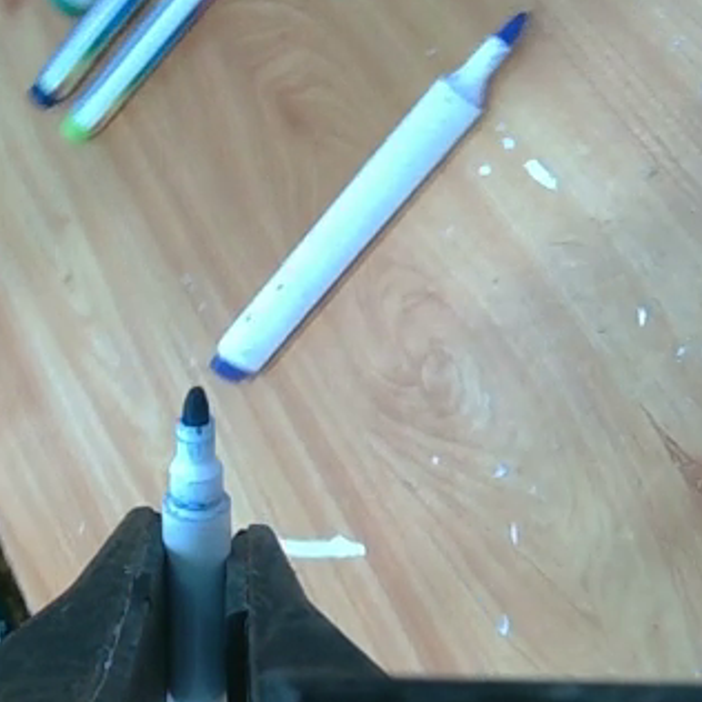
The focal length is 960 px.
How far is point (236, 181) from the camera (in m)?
0.259
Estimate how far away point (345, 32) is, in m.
0.237
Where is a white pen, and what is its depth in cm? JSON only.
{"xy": [443, 114], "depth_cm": 21.2}
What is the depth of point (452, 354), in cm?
22.2
